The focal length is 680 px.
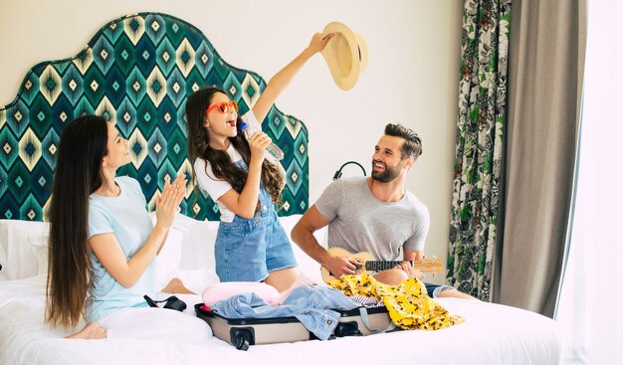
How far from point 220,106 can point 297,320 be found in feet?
3.22

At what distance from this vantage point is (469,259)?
4.46 meters

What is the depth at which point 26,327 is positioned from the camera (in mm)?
2141

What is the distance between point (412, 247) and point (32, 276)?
1738 millimetres

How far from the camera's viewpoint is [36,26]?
339 centimetres

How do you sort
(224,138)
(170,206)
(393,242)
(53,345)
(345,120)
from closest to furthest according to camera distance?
(53,345) < (170,206) < (224,138) < (393,242) < (345,120)

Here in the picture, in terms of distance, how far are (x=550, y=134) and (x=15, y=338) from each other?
2.99 metres

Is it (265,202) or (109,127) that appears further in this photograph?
(265,202)

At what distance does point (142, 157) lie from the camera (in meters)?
3.65

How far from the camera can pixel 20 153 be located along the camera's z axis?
11.0 ft

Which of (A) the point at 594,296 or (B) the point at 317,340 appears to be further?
(A) the point at 594,296

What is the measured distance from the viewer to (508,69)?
431 cm

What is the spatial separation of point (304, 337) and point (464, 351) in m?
0.52

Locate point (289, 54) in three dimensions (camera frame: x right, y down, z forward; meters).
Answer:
(-0.13, -0.76, 4.04)

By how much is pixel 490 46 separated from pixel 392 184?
1572 millimetres

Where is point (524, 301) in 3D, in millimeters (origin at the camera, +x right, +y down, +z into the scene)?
(1247, 697, 4000)

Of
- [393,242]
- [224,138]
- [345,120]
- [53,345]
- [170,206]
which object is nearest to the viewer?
[53,345]

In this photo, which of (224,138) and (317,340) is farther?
(224,138)

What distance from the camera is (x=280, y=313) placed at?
2.06 meters

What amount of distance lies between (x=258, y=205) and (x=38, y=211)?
1.37m

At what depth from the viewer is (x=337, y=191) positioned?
10.7 feet

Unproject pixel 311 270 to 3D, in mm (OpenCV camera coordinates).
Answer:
(2, 424, 3316)

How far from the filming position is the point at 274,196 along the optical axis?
2.82 meters
